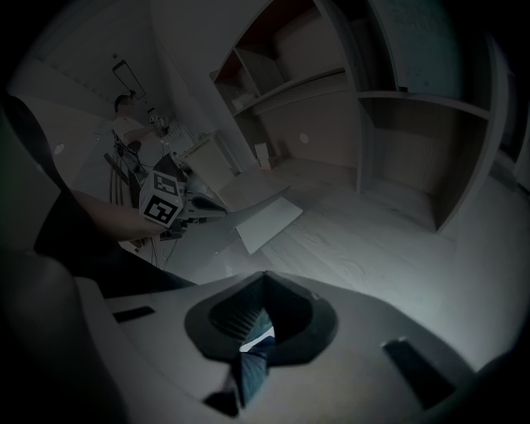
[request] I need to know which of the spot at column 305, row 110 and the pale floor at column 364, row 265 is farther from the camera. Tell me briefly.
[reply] The spot at column 305, row 110, by depth.
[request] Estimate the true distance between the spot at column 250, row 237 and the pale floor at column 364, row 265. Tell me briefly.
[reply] approx 322 mm
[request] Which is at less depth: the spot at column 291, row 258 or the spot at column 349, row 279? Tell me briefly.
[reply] the spot at column 349, row 279
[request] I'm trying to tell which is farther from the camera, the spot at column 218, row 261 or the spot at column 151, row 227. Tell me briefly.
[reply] The spot at column 218, row 261, by depth.
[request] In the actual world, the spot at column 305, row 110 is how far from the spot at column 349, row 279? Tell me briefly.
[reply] 566 mm or so.
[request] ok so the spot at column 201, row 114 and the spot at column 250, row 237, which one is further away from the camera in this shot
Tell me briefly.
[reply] The spot at column 201, row 114 is the farther one.
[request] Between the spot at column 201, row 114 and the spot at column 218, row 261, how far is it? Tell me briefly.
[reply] Just about 1823 mm.
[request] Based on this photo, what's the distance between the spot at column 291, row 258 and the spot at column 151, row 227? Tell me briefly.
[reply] It's about 333 mm.
